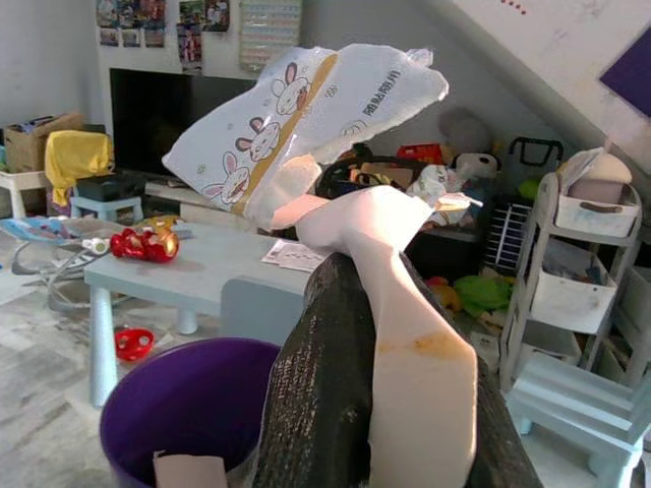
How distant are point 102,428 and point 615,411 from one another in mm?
1163

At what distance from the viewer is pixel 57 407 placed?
1.241 m

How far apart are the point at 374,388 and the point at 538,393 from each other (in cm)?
121.0

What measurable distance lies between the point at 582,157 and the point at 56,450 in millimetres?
1708

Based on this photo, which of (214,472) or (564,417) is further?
(564,417)

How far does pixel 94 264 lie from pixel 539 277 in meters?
1.307

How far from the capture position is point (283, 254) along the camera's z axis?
1320 mm

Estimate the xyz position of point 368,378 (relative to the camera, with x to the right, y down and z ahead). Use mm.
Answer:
(6, 20, 60)

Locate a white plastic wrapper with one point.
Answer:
(294, 113)

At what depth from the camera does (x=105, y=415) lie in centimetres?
48.4

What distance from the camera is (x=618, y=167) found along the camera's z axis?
1.208 m

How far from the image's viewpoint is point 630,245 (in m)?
1.202

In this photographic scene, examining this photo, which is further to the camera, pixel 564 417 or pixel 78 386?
pixel 78 386

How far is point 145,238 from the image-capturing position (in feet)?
3.753

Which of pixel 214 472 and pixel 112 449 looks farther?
pixel 214 472

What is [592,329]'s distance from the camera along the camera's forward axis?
48.37 inches

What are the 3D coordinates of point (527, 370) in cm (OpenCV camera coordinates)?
(57.3, 36.9, 115.8)

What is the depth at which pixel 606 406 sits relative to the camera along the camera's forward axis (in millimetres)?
1050
